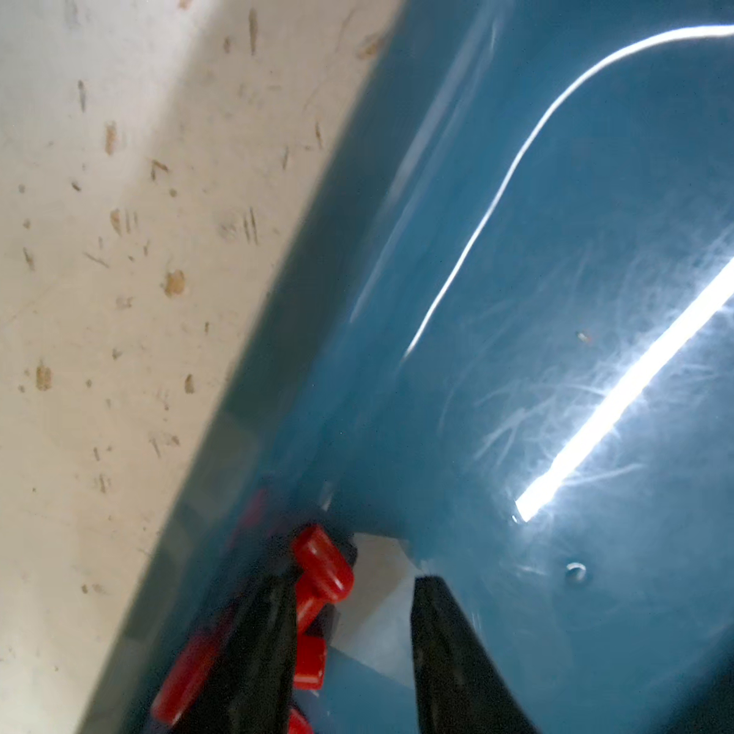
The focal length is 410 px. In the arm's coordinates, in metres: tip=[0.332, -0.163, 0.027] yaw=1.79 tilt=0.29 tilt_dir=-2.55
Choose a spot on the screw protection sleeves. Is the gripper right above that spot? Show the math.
Screw protection sleeves: pixel (323, 568)
Spot straight below the gripper: (357, 570)
Offset right in the image ≈ -0.009 m
Offset up in the image ≈ 0.002 m
Image right, in the arm's axes = (cos(yaw), sin(yaw)) = (cos(1.79), sin(1.79)) = (-0.217, 0.976)
Image up, in the arm's axes = (-sin(yaw), cos(yaw)) = (-0.976, -0.217)
Move = offset right · image right + offset up · image up = -0.009 · (-0.217, 0.976) + 0.002 · (-0.976, -0.217) = (0.000, -0.009) m
Target = tip + move = (0.332, -0.163) + (0.000, -0.009) = (0.332, -0.172) m
Distance to move = √(0.000² + (-0.009)²) = 0.009 m
Lined up (within 0.02 m)? 0.009 < 0.02, so yes
